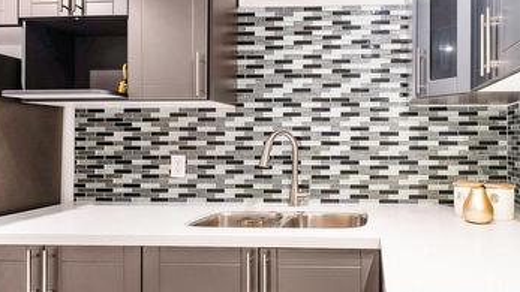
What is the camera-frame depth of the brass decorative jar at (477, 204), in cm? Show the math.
Edge pixels: (478, 183), (478, 224)
Real size parallel to the image plane ≈ 16.4 cm
Size in the image = 224 − 183 = 41 px
Focal length ≈ 420 px
Distance = focal length × real size / size in the image = 420 × 16.4 / 41 = 168.0 cm
